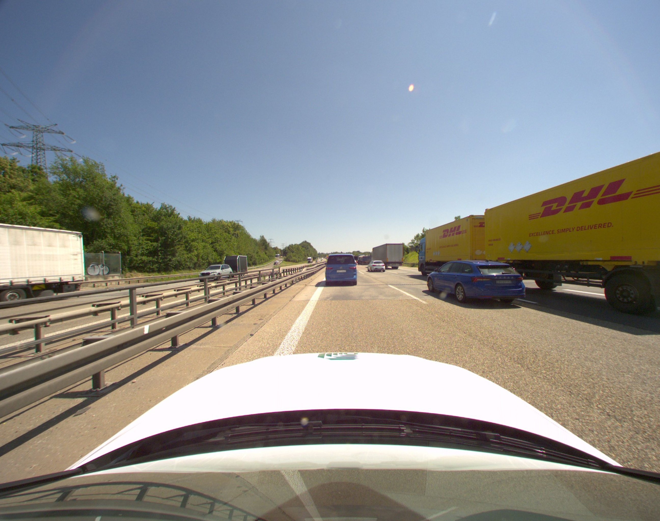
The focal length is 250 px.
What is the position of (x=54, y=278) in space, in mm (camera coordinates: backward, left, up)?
(-13415, 15204, -1052)

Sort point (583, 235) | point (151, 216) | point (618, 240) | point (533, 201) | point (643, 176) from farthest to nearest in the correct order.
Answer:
point (151, 216), point (533, 201), point (583, 235), point (618, 240), point (643, 176)

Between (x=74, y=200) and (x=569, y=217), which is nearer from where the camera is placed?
(x=569, y=217)

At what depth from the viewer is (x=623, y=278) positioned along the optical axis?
665 centimetres

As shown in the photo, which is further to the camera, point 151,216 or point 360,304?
point 151,216

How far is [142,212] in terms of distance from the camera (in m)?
42.1

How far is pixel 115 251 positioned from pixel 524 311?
36.5 metres

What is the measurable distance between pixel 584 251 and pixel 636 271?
3.89 ft

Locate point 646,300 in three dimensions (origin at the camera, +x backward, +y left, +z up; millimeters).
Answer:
(-6154, -7777, -1029)

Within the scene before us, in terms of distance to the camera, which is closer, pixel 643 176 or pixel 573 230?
pixel 643 176

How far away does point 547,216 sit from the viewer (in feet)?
29.7

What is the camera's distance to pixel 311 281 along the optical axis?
17014mm

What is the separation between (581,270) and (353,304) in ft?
25.8

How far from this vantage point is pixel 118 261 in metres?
27.6

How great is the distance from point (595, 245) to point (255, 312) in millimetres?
10136

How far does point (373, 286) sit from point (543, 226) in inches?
296

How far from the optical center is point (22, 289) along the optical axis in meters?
12.1

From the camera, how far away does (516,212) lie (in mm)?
10603

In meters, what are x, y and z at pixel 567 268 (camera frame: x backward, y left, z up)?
(-8.89, -8.38, -0.33)

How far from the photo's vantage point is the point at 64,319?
4.71 metres

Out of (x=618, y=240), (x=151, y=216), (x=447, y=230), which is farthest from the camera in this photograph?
(x=151, y=216)

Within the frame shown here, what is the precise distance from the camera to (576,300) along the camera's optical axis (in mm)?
8385

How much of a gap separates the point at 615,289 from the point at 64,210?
40.8 m
